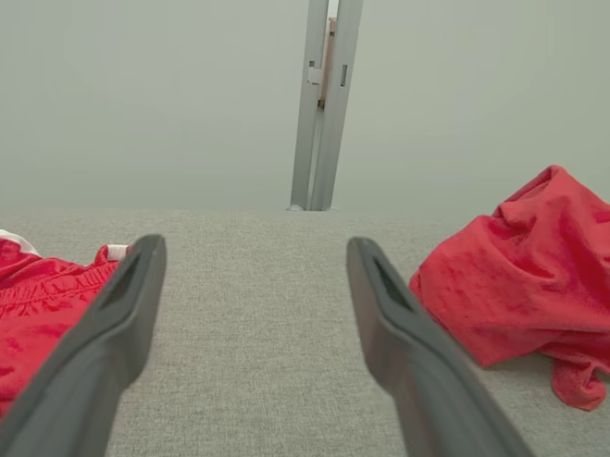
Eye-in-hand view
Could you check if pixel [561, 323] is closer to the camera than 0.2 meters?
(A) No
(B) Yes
A
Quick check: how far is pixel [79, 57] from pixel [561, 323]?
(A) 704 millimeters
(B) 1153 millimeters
A
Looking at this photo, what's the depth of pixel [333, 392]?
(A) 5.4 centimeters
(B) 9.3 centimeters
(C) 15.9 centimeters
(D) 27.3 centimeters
D
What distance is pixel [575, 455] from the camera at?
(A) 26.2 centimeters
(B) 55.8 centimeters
A
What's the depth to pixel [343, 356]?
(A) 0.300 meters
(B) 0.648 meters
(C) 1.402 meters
A
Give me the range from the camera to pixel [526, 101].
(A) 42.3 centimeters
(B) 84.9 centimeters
B
